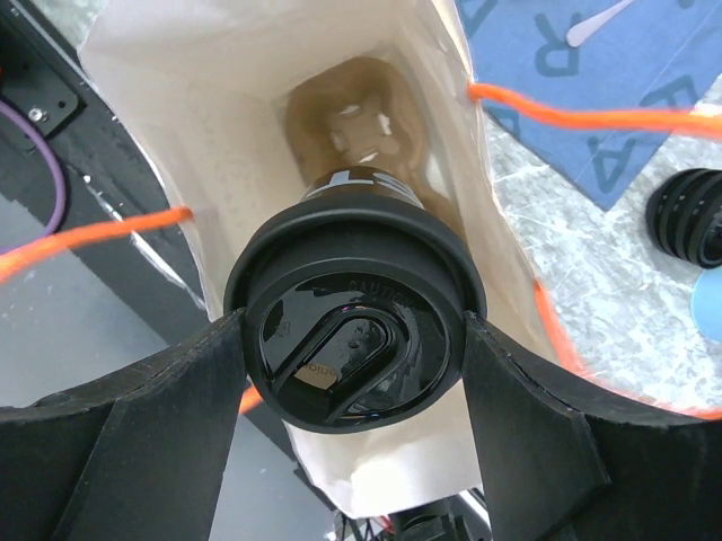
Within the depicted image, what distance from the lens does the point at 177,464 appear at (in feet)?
0.31

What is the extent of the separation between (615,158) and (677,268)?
5.60 inches

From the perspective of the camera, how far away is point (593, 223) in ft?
1.48

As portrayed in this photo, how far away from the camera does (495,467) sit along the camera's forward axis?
0.11 metres

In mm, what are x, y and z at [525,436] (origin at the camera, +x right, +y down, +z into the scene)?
(30, 33, 86)

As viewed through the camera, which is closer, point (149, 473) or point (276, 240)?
point (149, 473)

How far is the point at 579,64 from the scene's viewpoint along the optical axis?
0.42 meters

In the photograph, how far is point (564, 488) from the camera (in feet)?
0.23

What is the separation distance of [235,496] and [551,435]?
1.595ft

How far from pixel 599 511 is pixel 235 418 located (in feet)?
0.33

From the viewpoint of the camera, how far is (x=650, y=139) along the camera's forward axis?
436mm

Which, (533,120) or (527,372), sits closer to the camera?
(527,372)

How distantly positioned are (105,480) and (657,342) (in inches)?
21.60

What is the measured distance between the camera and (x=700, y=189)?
1.293 ft

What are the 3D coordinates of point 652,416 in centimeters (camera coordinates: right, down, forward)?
(4.1, 2.2, 6.4)

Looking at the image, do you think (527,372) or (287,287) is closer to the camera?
(527,372)

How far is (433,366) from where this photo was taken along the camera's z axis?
14.5 cm

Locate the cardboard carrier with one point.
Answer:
[352, 122]
